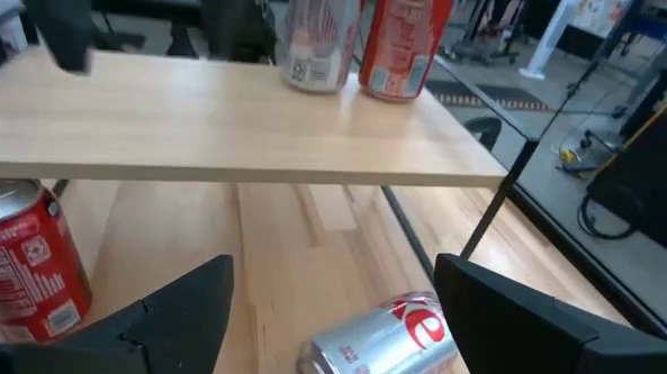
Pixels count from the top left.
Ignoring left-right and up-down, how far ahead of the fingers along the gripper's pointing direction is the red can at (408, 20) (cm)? 24.4 cm
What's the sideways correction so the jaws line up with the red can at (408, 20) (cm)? right: 7.7 cm
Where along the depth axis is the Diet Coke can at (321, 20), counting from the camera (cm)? 30.8 cm
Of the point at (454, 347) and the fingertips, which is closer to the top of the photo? the fingertips
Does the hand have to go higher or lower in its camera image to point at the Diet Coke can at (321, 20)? up
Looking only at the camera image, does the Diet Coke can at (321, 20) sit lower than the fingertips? no
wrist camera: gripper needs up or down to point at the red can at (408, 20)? up
